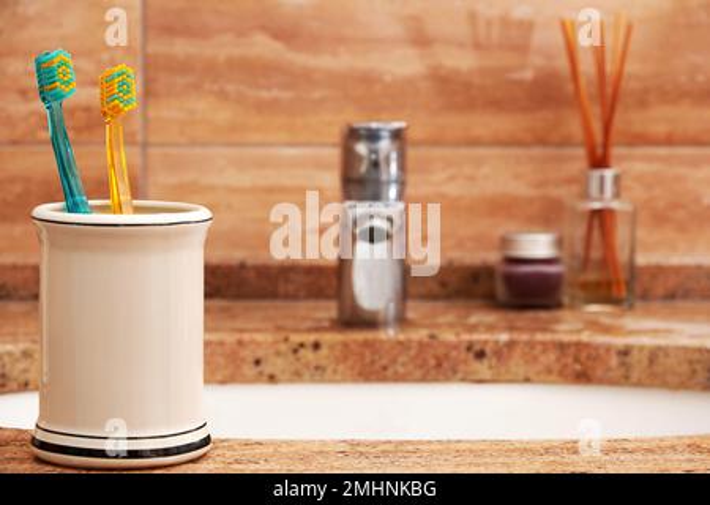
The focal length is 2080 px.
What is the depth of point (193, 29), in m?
1.497
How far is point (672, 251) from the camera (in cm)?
154.1
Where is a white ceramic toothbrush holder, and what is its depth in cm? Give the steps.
Location: (120, 336)
Edges: (117, 466), (136, 201)
Span in pixels = sqrt((136 - 117)^2 + (466 - 201)^2) = 266 px
Actual span ≈ 12.1 cm
Distance = focal length * actual span / span in pixels = 2080 * 12.1 / 266 = 94.6 cm
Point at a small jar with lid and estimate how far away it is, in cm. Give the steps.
Location: (530, 270)
Edges: (527, 306), (534, 232)
Span in pixels = sqrt((534 - 527)^2 + (306 - 232)^2) = 74 px
Actual span ≈ 5.2 cm
Distance = focal length * actual span / span in pixels = 2080 * 5.2 / 74 = 146.2 cm
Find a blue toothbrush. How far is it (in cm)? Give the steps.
Location: (52, 100)
Edges: (51, 51), (74, 212)
Span in pixels = sqrt((74 - 51)^2 + (212 - 51)^2) = 163 px
Actual span ≈ 7.5 cm
Distance = focal length * actual span / span in pixels = 2080 * 7.5 / 163 = 95.7 cm
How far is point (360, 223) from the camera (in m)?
1.364
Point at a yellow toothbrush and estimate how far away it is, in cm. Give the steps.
Location: (114, 131)
Edges: (115, 67), (119, 213)
Span in pixels = sqrt((119 - 115)^2 + (213 - 67)^2) = 146 px
Actual span ≈ 6.8 cm
Distance = focal length * actual span / span in pixels = 2080 * 6.8 / 146 = 96.9 cm
